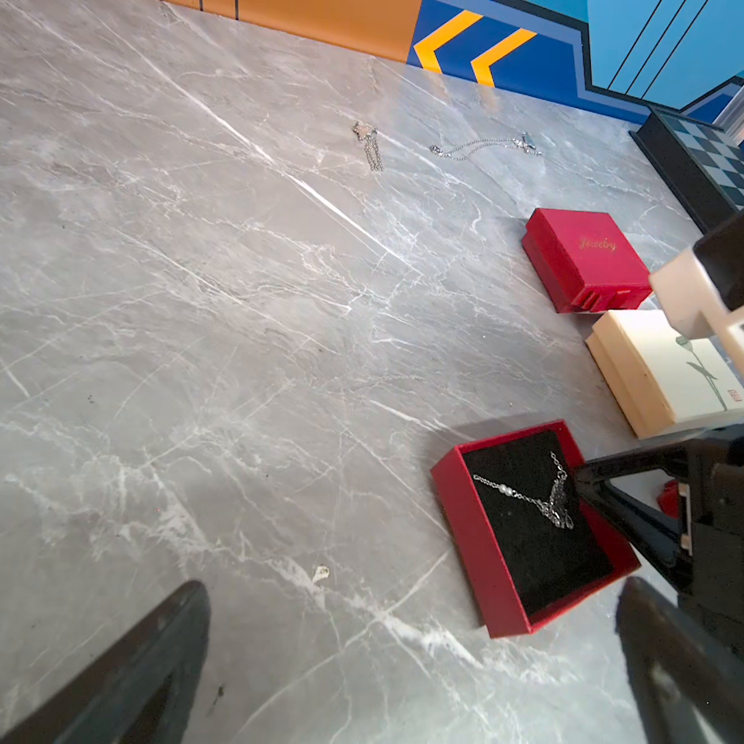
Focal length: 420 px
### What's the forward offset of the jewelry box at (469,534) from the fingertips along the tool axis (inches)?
3.4 inches

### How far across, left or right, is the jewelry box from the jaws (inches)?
Right: 1.0 inches

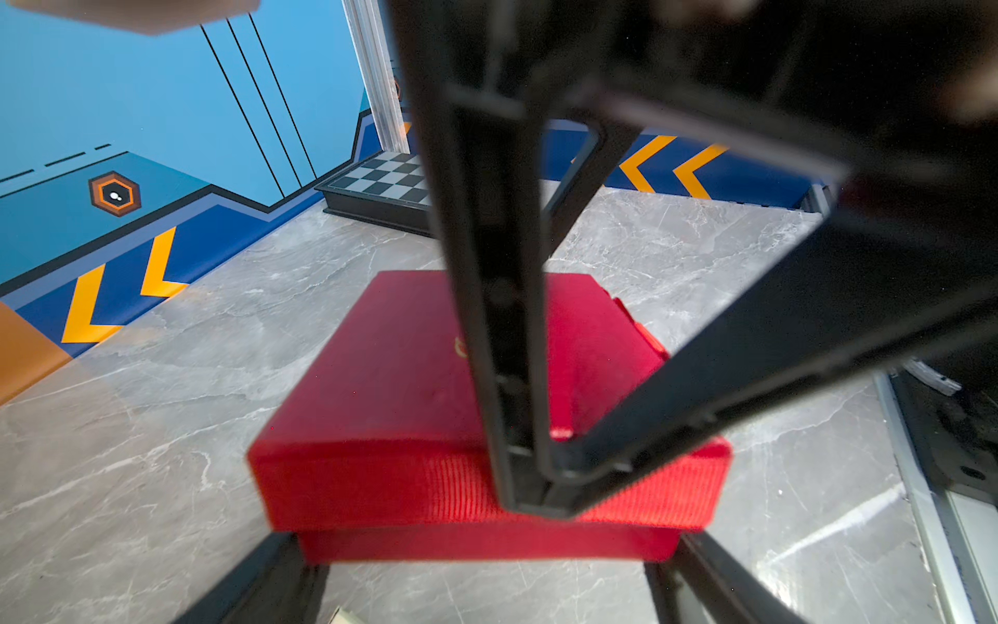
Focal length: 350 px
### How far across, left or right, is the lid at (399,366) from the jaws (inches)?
Left: 0.8 inches

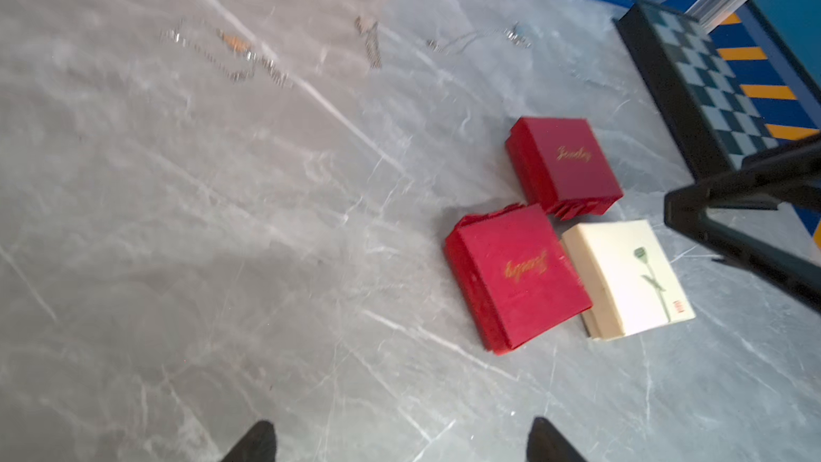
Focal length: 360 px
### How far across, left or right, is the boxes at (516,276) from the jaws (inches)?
Right: 3.2 inches

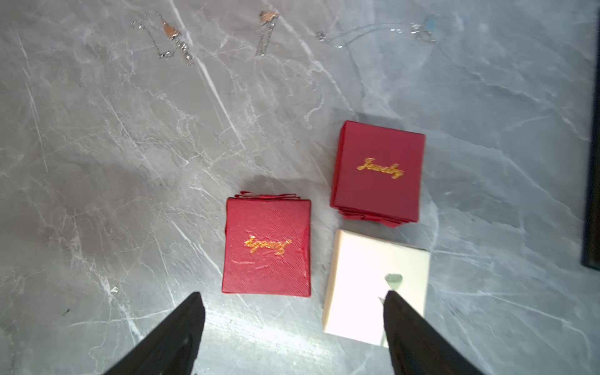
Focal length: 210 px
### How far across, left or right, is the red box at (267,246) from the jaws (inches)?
Left: 1.1 inches

